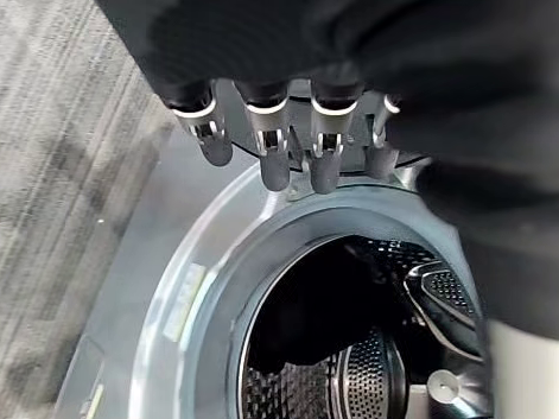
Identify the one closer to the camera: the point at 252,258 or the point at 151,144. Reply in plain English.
The point at 252,258 is nearer.
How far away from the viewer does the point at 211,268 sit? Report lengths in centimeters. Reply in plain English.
About 40.9 cm from the camera.
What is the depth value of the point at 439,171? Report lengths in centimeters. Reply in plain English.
The depth is 7.0 cm.
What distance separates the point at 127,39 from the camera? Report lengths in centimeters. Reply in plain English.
Roughly 8.8 cm.
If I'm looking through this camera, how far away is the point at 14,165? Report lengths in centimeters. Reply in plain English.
That's 47.2 cm.
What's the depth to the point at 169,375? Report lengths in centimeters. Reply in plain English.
The depth is 37.7 cm.
